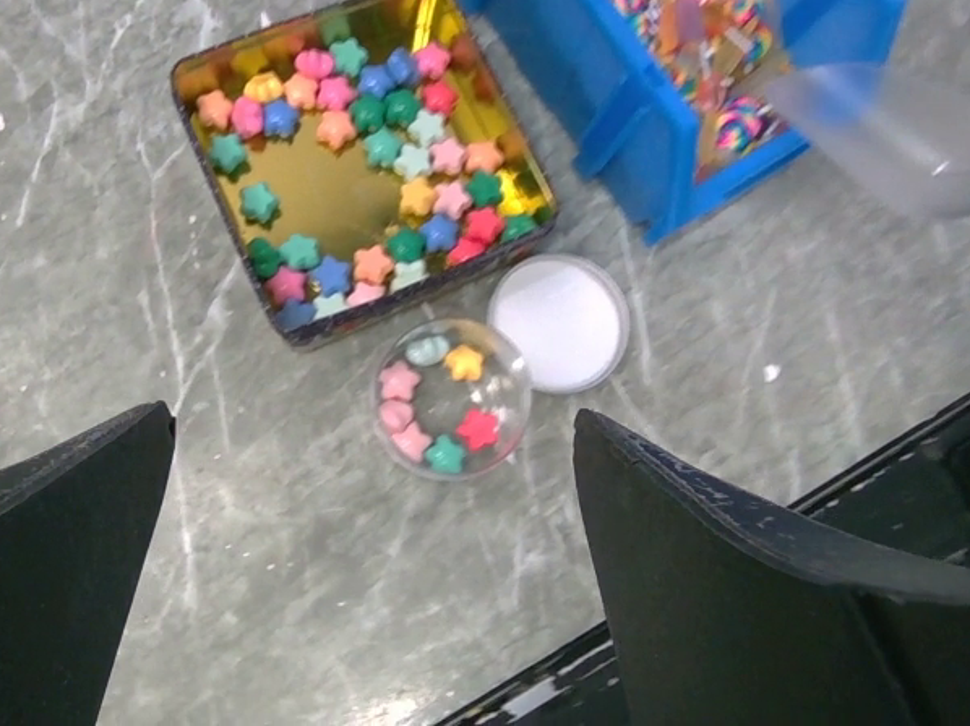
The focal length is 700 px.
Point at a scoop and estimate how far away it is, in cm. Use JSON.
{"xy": [948, 151], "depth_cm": 28.7}
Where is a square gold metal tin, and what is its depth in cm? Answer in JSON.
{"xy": [341, 198], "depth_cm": 43.1}
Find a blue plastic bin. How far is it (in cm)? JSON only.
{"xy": [599, 78], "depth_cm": 38.7}
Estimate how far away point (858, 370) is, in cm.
43.8
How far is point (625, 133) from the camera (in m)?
0.378
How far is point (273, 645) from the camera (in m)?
0.382
